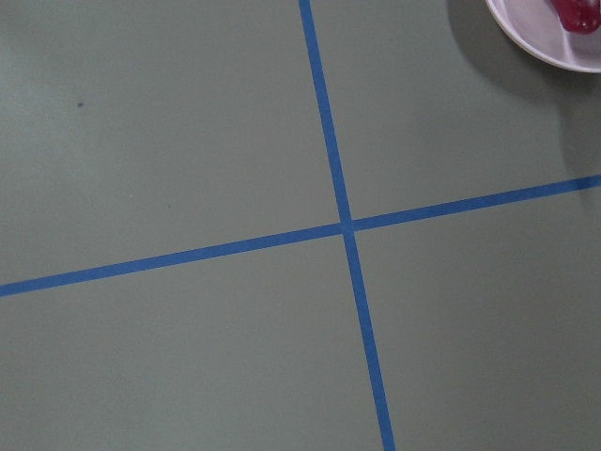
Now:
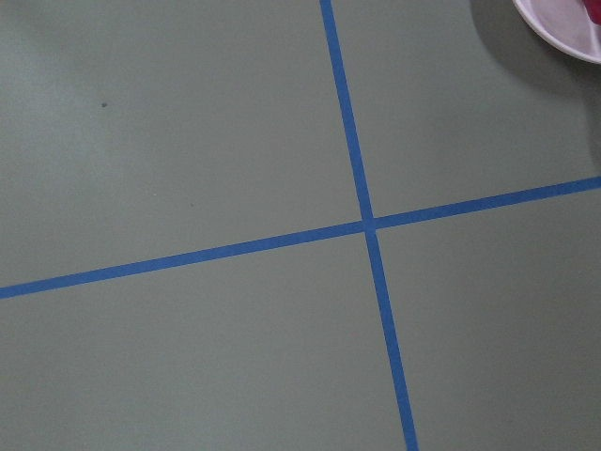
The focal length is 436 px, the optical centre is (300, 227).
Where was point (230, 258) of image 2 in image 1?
[208, 260]
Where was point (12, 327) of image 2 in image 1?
out of view
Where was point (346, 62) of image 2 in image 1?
[325, 65]
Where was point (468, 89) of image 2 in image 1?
[444, 93]
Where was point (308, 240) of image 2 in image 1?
[287, 242]
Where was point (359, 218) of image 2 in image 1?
[337, 220]
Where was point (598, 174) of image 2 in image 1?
[570, 177]
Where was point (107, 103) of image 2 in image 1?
[83, 103]
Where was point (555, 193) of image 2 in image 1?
[529, 196]
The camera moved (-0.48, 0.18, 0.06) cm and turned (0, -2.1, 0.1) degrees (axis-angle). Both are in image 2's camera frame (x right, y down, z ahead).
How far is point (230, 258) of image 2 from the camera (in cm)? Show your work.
Match in image 1: (208, 260)
Lens distortion: small
Without the rotation = (208, 260) rotated by (0, 2.1, -0.1) degrees = (225, 260)
Shift in x = 225 − 230 = -5 px, too small to triangulate
Depth ≈ 39.5 cm
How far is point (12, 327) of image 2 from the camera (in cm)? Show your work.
Match in image 1: out of view, so can't triangulate
Depth ≈ 40.6 cm
